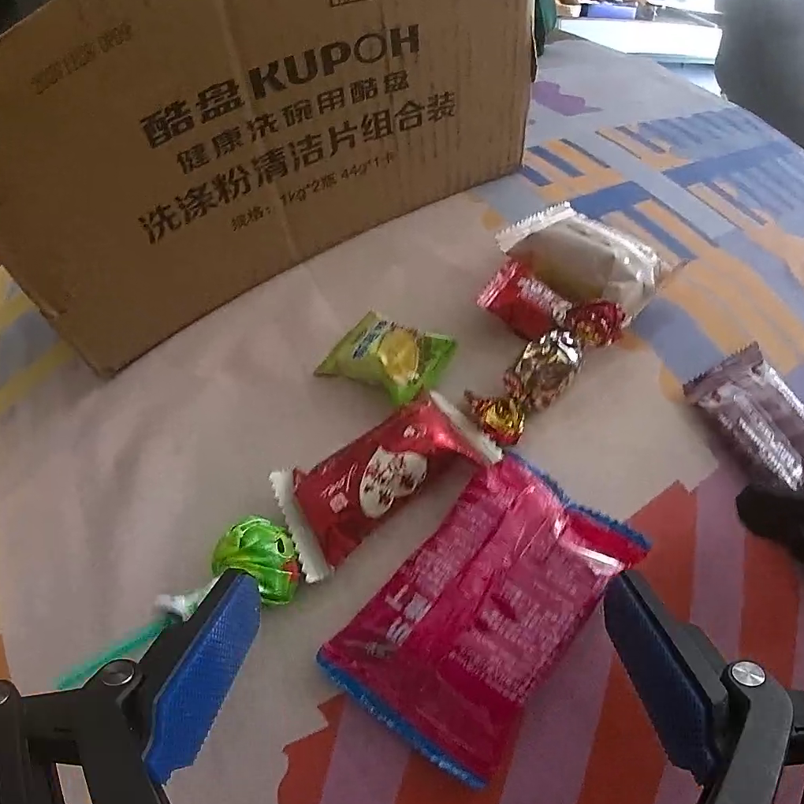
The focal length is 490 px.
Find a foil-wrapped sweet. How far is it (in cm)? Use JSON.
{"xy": [541, 374], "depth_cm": 14.4}
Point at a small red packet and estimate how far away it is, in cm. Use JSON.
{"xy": [525, 295], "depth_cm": 15.9}
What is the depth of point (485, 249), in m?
0.20
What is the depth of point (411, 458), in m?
0.13
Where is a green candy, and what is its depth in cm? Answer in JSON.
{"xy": [391, 358], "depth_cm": 15.2}
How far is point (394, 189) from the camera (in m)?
0.19
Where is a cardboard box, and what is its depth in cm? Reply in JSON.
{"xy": [249, 137], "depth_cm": 13.5}
